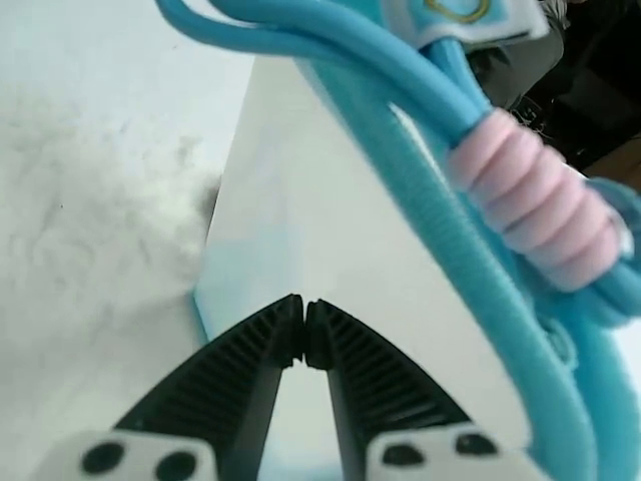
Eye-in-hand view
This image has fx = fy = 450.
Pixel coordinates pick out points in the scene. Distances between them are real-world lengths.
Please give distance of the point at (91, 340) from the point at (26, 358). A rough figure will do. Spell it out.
Twenty-eight millimetres
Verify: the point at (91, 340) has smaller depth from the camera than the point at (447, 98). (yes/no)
No
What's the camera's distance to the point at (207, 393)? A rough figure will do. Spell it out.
Ninety-four millimetres
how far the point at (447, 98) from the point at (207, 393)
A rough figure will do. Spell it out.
Eighty-nine millimetres
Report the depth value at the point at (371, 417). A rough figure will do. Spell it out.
Eighty-seven millimetres
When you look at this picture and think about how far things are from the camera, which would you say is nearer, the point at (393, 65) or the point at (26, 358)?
The point at (393, 65)
